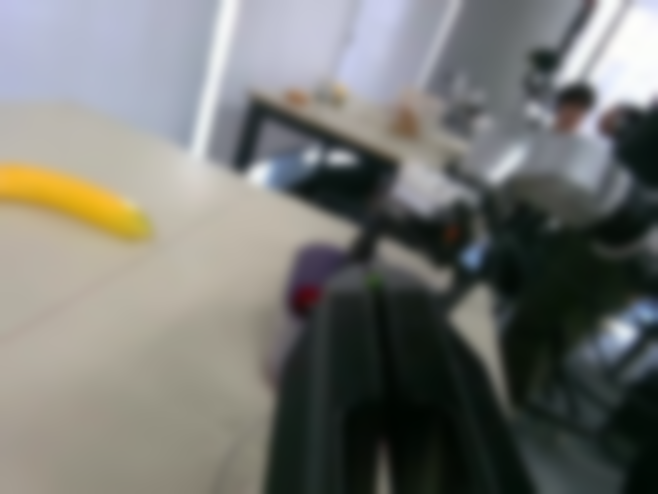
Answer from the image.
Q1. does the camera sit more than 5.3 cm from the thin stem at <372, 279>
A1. Yep

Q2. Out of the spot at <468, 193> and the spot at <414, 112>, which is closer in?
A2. The spot at <468, 193>

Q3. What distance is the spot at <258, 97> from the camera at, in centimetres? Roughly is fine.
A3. 117 cm

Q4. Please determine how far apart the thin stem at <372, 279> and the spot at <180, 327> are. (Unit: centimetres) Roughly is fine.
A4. 29 cm

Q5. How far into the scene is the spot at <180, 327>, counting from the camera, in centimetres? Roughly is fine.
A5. 33 cm

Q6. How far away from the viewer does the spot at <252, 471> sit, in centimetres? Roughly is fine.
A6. 24 cm

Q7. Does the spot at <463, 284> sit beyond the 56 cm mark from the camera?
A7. Nope

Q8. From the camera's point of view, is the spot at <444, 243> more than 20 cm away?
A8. Yep

